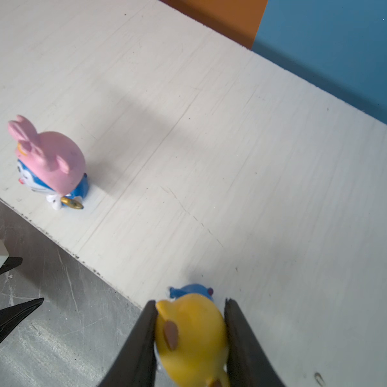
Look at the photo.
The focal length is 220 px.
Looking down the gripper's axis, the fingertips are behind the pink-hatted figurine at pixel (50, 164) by 2.3 centimeters.
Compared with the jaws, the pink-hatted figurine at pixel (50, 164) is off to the left.
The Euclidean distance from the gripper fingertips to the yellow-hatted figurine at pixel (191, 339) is 2.1 centimeters.
